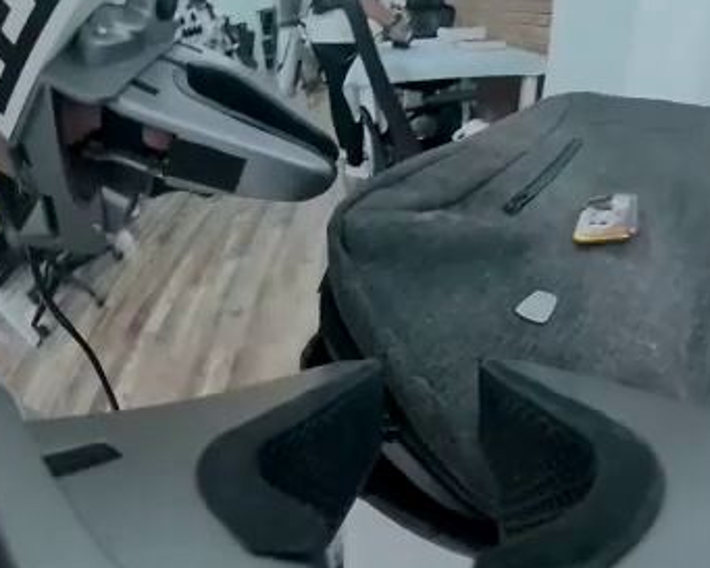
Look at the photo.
The camera sees the backpack near (x=648, y=261) at a depth of 15 cm.
Measured from the camera, the spot at (x=234, y=275) is 149 cm away.
Taking depth into account, the backpack near (x=648, y=261) and the spot at (x=234, y=275) are 153 cm apart.
Measured from the camera, the spot at (x=215, y=385) is 111 cm away.
Comparing the spot at (x=192, y=288) with the spot at (x=248, y=90), the nearer to the camera is the spot at (x=248, y=90).
From where the picture was taken, the spot at (x=429, y=13) is about 186 cm away.
From where the picture was taken, the spot at (x=640, y=327) is about 13 cm away.
Measured from the camera, the spot at (x=182, y=46) is 14 cm away.
